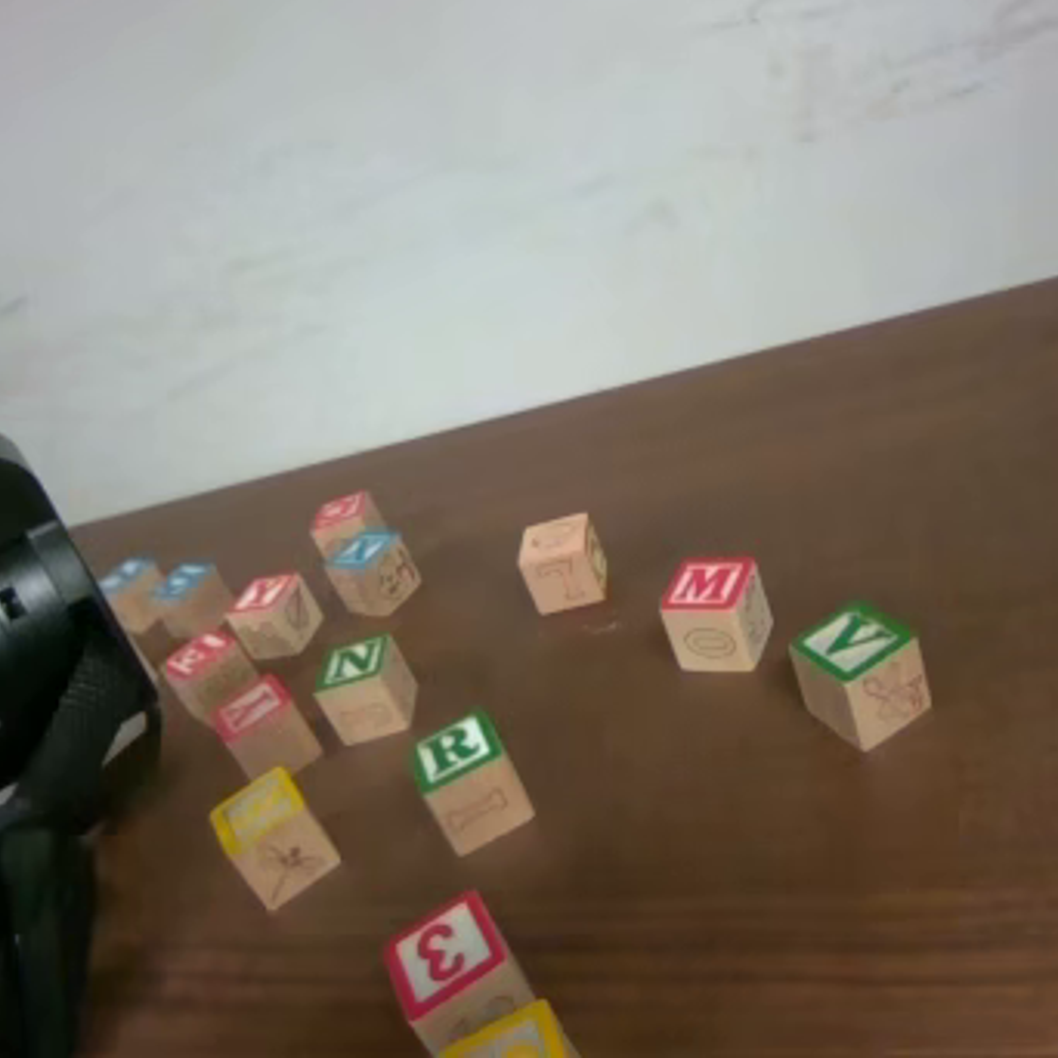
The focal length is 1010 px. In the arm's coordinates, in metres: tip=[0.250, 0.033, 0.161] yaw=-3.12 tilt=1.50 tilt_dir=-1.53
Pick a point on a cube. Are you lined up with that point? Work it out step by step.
Cube: at (450, 963)
Spot straight below the gripper: below the image
Offset right in the image ≈ -0.084 m
Offset up in the image ≈ 0.111 m
Image right, in the arm's axes = (cos(yaw), sin(yaw)) = (cos(-3.12), sin(-3.12)) = (-1.000, -0.022)
Image up, in the arm's axes = (-sin(yaw), cos(yaw)) = (0.022, -1.000)
Move = offset right × image right + offset up × image up = -0.084 × (-1.000, -0.022) + 0.111 × (0.022, -1.000) = (0.086, -0.109) m
Target = tip + move = (0.250, 0.033) + (0.086, -0.109) = (0.336, -0.076) m
Distance to move = √(0.086² + (-0.109)²) = 0.139 m
Lined up (within 0.02 m)? 0.139 ≥ 0.02, so no
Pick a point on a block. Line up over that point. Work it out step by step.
Block: at (861, 675)
Spot straight below the gripper: below the image
Offset right in the image ≈ 0.046 m
Offset up in the image ≈ 0.178 m
Image right, in the arm's axes = (cos(yaw), sin(yaw)) = (cos(-3.12), sin(-3.12)) = (-1.000, -0.022)
Image up, in the arm's axes = (-sin(yaw), cos(yaw)) = (0.022, -1.000)
Move = offset right × image right + offset up × image up = 0.046 × (-1.000, -0.022) + 0.178 × (0.022, -1.000) = (-0.042, -0.179) m
Target = tip + move = (0.250, 0.033) + (-0.042, -0.179) = (0.208, -0.146) m
Distance to move = √((-0.042)² + (-0.179)²) = 0.184 m
Lined up before moving (within 0.02 m)? 0.184 ≥ 0.02, so no
